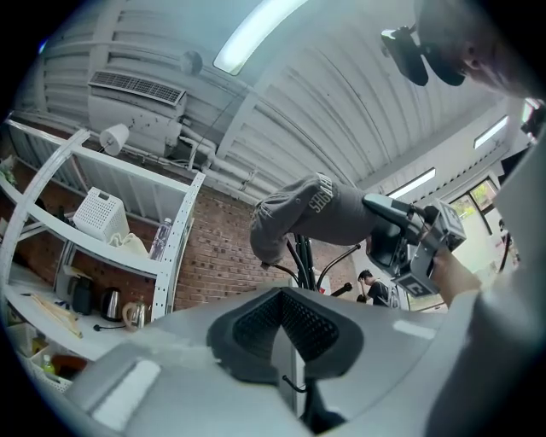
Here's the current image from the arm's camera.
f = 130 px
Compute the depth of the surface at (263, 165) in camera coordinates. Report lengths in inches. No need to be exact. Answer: approx. 63 inches
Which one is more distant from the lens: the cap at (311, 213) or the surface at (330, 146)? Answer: the surface at (330, 146)
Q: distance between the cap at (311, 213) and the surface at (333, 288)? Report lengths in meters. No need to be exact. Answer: approx. 2.46 meters
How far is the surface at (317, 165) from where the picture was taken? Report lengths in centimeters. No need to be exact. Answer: approx. 161 centimeters
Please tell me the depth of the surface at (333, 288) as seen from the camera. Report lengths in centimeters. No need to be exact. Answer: approx. 208 centimeters
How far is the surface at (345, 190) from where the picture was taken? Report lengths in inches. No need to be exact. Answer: approx. 8 inches
